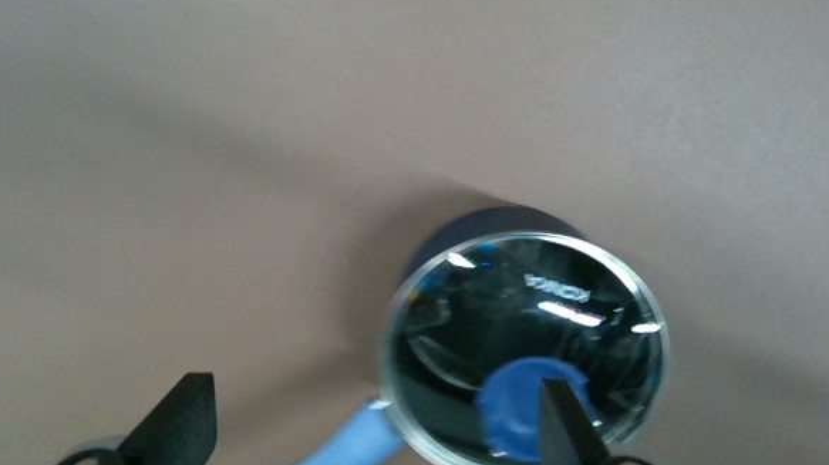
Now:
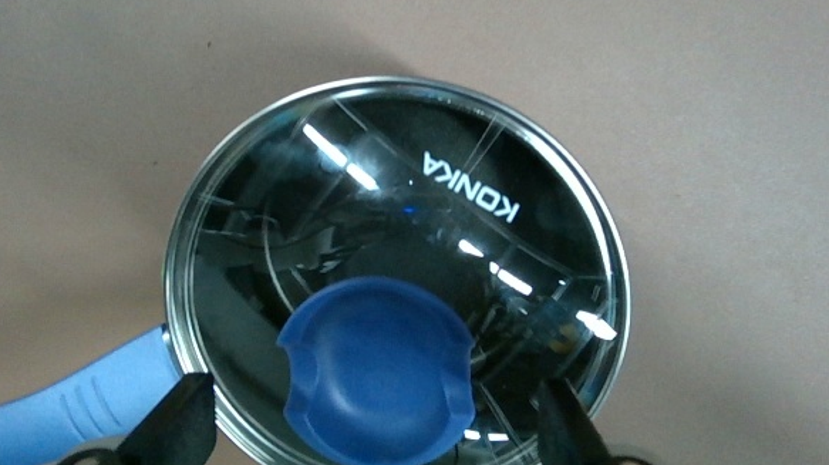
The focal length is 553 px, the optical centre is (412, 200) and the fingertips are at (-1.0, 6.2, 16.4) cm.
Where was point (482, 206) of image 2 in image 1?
[566, 297]
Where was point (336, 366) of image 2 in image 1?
[512, 412]
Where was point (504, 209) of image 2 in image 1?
[580, 296]
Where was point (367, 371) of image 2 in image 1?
[527, 408]
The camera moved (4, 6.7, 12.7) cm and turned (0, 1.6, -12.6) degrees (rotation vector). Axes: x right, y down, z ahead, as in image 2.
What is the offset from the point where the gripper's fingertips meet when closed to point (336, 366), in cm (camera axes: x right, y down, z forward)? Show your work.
Same point in image 1: (512, 412)
Lens distortion: small
With the camera's turn undone = (512, 412) rotated by (0, -1.6, 12.6) degrees = (448, 426)
Shift in x = 448 - 336 = 112 px
Pixels from centre = 448 - 412 = 36 px
Depth = (focal length · move right - pixels from centre · move ahead) / shift = (553 · 4 - 36 · 12.7) / 112 = (2212 - 457.2) / 112 = 1754.8 / 112 = 15.7 cm
Right of the camera = (x - centre x) · depth / focal length = (336 - 412) · 15.7 / 553 = -2.2 cm
Down from the camera = (y - centre y) · depth / focal length = (366 - 200) · 15.7 / 553 = 4.7 cm
Offset = (right, down, depth) - fingertips = (-2.2, 4.7, 15.7) - (-1.0, 6.2, 16.4) = (-1.2, -1.5, -0.7) cm
Would closing now pinch that exact spot? maybe
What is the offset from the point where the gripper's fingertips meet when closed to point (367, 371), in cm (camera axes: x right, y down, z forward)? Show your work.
Same point in image 1: (527, 408)
Lens distortion: small
With the camera's turn undone = (527, 408) rotated by (0, -1.6, 12.6) degrees = (463, 425)
Shift in x = 463 - 367 = 96 px
Pixels from centre = 463 - 412 = 51 px
Depth = (focal length · move right - pixels from centre · move ahead) / shift = (553 · 4 - 51 · 12.7) / 96 = (2212 - 647.7) / 96 = 1564.3 / 96 = 16.3 cm
Right of the camera = (x - centre x) · depth / focal length = (367 - 412) · 16.3 / 553 = -1.3 cm
Down from the camera = (y - centre y) · depth / focal length = (371 - 200) · 16.3 / 553 = 5.0 cm
Offset = (right, down, depth) - fingertips = (-1.3, 5.0, 16.3) - (-1.0, 6.2, 16.4) = (-0.3, -1.2, -0.1) cm
Would closing now pinch that exact spot? maybe
